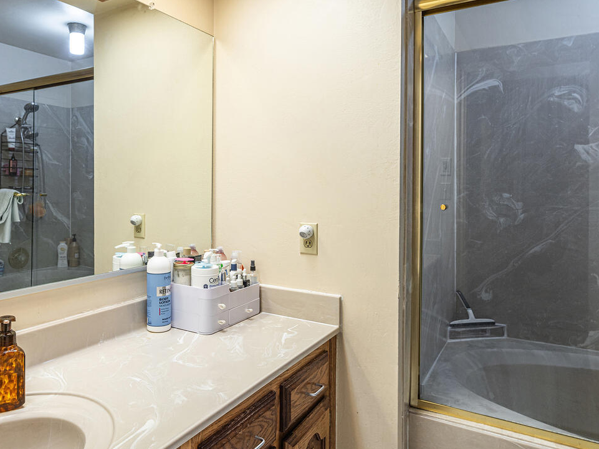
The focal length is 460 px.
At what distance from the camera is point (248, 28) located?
70.0 inches

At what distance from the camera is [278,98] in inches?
67.6

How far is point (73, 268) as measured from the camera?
1.30 meters

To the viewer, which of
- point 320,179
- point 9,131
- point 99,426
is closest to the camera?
point 99,426

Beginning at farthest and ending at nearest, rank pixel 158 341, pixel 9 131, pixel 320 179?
pixel 320 179 → pixel 158 341 → pixel 9 131

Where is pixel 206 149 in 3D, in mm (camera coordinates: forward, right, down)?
(1829, -377, -298)

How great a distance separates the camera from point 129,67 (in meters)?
1.53

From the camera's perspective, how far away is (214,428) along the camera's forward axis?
3.18 feet

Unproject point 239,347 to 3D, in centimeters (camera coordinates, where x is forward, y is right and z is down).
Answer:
(135, -18, 37)

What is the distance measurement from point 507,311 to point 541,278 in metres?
0.17

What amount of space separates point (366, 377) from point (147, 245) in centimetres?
89

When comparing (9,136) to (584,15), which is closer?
(9,136)

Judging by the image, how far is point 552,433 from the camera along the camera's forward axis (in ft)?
5.12

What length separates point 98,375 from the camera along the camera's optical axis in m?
1.09

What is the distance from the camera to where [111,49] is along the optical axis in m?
1.43

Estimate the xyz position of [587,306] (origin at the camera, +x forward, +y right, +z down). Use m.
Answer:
(1.76, 0.99, 0.29)

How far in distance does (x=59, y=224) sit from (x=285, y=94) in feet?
2.96

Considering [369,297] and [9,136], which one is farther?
[369,297]

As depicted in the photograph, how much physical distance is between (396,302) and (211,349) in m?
0.62

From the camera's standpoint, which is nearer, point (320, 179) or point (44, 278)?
point (44, 278)

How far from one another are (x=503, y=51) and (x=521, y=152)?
1.23 ft

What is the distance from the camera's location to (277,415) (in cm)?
124

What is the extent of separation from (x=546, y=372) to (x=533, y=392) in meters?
0.09
